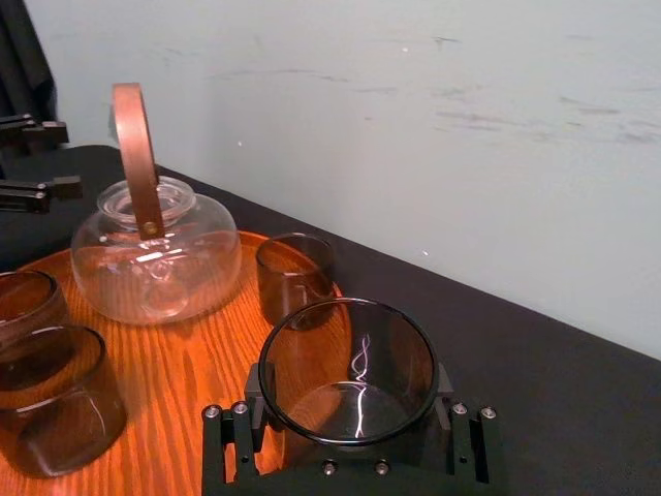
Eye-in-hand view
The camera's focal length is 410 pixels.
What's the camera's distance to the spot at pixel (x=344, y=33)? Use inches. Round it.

16 inches.

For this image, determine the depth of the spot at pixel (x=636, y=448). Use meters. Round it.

0.26 meters.

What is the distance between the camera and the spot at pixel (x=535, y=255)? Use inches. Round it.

14 inches.

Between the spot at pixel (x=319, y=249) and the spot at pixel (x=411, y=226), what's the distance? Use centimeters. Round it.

13 centimeters.

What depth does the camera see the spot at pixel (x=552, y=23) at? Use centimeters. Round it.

30 centimeters.

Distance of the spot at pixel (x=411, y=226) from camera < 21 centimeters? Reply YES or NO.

NO.

